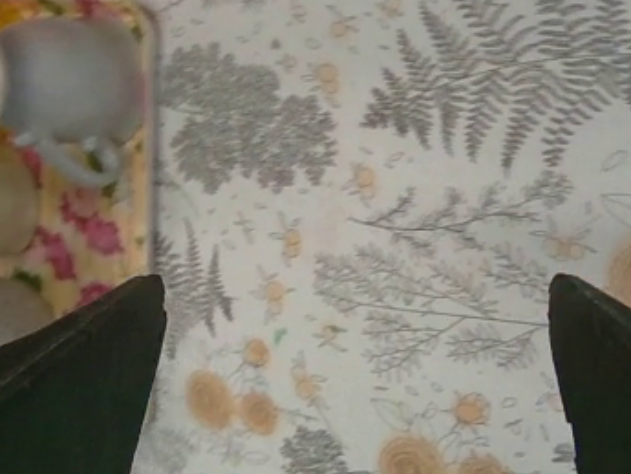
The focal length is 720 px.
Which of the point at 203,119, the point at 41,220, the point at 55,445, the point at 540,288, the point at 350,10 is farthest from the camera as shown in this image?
the point at 41,220

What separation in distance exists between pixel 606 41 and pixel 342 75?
0.447ft

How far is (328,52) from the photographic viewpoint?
1.253ft

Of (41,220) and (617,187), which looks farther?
(41,220)

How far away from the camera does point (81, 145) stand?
0.451 meters

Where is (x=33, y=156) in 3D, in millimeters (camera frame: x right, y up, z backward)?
(-201, 58, -523)

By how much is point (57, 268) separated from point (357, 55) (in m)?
0.285

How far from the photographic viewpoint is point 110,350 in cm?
12.1

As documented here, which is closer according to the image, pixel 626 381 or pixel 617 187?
pixel 626 381

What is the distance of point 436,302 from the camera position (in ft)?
1.228

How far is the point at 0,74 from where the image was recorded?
0.386 meters

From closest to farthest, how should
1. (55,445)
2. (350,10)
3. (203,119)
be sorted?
(55,445) → (350,10) → (203,119)

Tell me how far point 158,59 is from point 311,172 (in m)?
0.130

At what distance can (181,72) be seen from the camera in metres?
0.440

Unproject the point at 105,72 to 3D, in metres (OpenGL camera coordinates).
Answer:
(-0.125, 0.098, -0.431)

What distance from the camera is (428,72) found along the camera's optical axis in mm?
352

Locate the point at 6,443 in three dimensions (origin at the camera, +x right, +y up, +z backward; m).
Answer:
(-0.036, -0.024, -0.087)

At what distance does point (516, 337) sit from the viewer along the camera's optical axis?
13.91 inches

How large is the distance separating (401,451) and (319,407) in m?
0.056

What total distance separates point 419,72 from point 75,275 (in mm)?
297

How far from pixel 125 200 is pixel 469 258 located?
0.780ft

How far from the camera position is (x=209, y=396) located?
477mm

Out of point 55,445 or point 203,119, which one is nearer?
point 55,445
